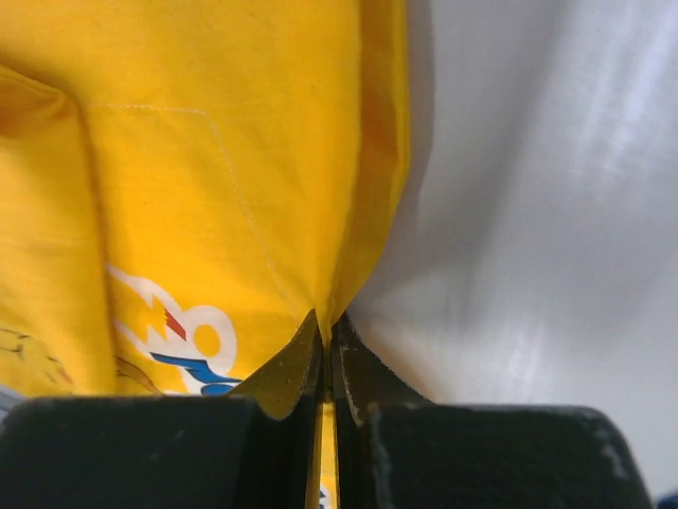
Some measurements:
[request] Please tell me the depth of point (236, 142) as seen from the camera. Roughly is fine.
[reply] about 12 cm
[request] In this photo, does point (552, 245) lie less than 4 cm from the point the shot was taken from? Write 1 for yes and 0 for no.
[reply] 0
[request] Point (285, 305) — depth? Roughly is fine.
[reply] about 15 cm
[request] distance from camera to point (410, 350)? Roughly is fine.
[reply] about 14 cm
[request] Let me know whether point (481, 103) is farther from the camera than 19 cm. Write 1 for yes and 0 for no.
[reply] 0
